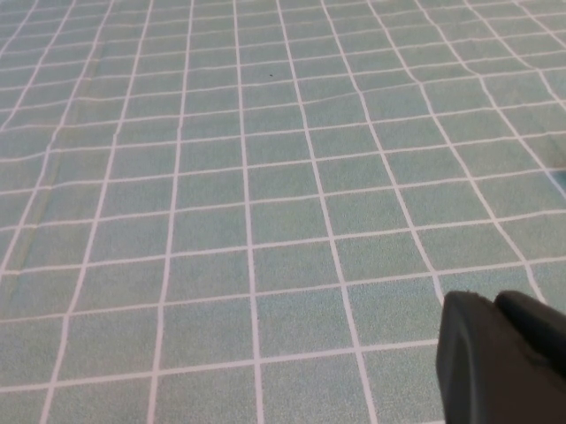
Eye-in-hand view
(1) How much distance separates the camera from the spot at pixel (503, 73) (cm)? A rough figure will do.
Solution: I'd say 43 centimetres.
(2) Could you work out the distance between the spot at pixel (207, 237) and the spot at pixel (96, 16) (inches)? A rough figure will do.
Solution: ~16 inches
